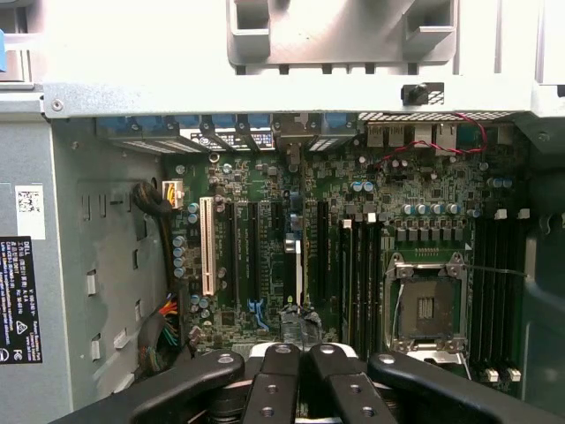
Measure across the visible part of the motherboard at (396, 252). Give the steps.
Physical size: about 31.7 cm
Endpoints: (173, 242), (522, 258)
Size in pixels = sqrt((522 - 173)^2 + (258 - 242)^2) = 349 px
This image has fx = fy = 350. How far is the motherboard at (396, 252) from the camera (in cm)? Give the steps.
Depth = focal length * physical size / size in pixels = 350 * 31.7 / 349 = 31.8 cm
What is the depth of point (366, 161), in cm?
30.7
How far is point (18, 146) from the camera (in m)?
0.162
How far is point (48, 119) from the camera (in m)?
0.161
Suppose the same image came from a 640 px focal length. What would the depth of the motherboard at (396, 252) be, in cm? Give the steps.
Depth = focal length * physical size / size in pixels = 640 * 31.7 / 349 = 58.1 cm
